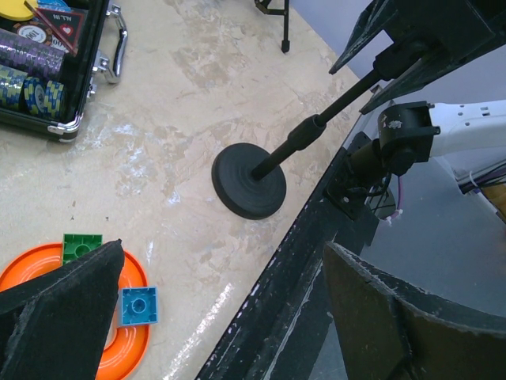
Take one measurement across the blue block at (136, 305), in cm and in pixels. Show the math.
Physical span ≈ 3.2 cm
Edge pixels: (135, 287), (138, 324)
Apparent span = sqrt((138 - 135)^2 + (324 - 287)^2) = 37 px
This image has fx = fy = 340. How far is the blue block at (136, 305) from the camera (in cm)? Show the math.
Distance from the camera = focal length * physical span / apparent span = 340 * 3.2 / 37 = 29.4 cm
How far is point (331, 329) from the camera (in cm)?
43.1
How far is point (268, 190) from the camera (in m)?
0.462
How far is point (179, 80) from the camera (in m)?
0.483
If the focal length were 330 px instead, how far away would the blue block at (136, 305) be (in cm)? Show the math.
Distance from the camera = focal length * physical span / apparent span = 330 * 3.2 / 37 = 28.5 cm
